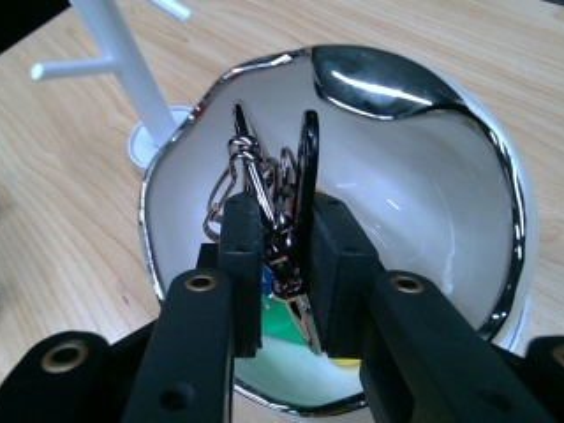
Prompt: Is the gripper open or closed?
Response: The gripper is closed on a metal item with clips and links.

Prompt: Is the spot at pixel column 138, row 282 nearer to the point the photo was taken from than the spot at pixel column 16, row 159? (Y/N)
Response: Y

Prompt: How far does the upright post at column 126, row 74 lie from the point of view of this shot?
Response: 8.0 inches

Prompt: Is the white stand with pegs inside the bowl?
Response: No, it's beside the bowl.

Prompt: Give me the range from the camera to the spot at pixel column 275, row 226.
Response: 4.0 inches

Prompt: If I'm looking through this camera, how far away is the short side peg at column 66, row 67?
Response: 6.6 inches

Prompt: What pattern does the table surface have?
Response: It has a light wood-grain pattern.

